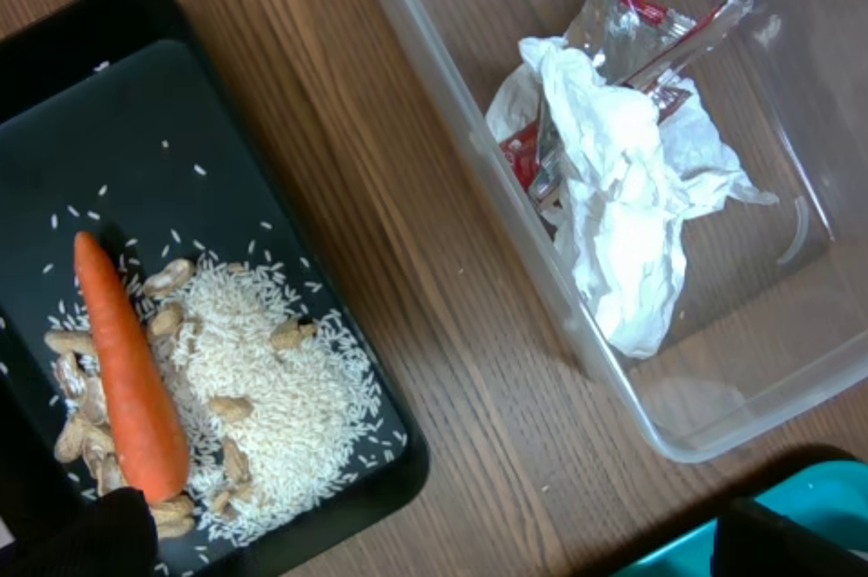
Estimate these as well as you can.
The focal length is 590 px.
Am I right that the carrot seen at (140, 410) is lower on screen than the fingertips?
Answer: no
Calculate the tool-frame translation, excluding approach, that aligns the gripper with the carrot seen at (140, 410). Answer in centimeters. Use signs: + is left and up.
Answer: (+14, -9)
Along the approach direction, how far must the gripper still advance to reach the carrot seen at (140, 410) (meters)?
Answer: 0.16
